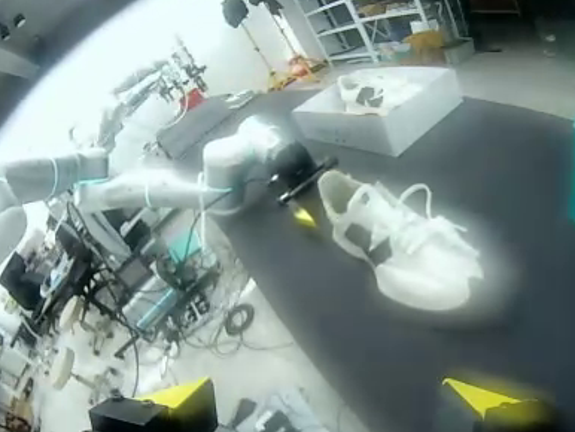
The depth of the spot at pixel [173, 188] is 0.74 meters.
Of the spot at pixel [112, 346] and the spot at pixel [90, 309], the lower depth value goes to the spot at pixel [112, 346].
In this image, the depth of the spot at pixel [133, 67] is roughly 1.42 meters.
